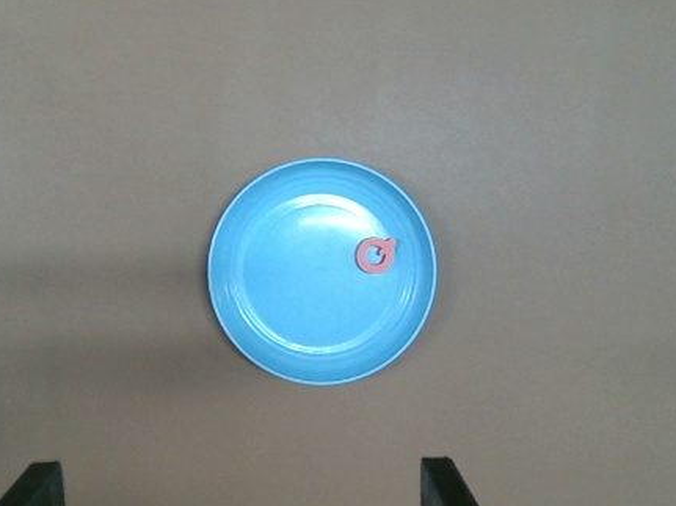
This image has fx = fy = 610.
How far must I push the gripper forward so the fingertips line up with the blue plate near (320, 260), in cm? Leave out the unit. 38.1
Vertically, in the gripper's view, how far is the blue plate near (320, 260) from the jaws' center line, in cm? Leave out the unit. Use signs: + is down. -0.3
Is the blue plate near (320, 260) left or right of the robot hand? right
